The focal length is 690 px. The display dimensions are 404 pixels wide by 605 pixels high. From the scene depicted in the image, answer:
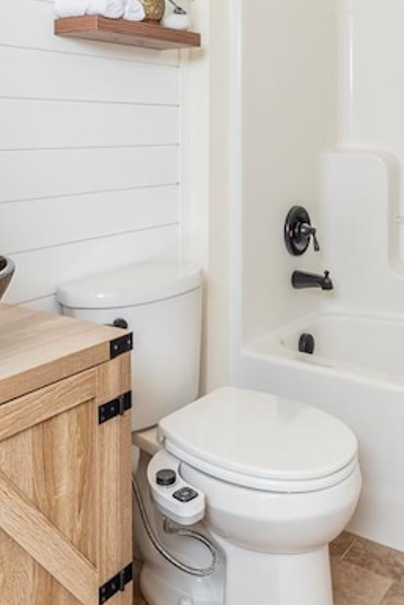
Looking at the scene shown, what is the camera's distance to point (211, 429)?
5.56 ft

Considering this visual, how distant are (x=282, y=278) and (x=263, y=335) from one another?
0.23 metres

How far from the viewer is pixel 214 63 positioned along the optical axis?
2.03m

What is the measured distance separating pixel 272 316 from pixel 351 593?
0.83m

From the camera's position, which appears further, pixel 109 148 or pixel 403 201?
pixel 403 201

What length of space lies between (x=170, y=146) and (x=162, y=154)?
0.04m

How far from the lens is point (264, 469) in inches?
60.6

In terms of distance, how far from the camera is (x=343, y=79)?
9.05ft

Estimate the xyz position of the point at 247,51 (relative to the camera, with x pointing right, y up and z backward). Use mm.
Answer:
(151, 827, -2135)

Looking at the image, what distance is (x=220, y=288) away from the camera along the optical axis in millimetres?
2219

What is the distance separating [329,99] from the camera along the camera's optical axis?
2702mm

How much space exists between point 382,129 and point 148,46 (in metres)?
1.29

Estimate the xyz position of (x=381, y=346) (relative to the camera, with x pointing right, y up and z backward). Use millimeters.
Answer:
(687, -143, -2731)

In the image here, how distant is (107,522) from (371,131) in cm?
200

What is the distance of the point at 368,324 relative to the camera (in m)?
2.74

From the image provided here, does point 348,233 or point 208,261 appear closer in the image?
point 208,261

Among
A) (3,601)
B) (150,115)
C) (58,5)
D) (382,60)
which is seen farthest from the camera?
(382,60)

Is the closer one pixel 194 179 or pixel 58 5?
pixel 58 5

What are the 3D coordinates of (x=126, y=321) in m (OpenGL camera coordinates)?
(-0.19, -0.03, -1.76)

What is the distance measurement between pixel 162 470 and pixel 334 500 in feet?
1.26

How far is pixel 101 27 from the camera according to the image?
1541 millimetres

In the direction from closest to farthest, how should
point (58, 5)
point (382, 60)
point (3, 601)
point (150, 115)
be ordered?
point (3, 601), point (58, 5), point (150, 115), point (382, 60)

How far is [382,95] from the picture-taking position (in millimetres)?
2683
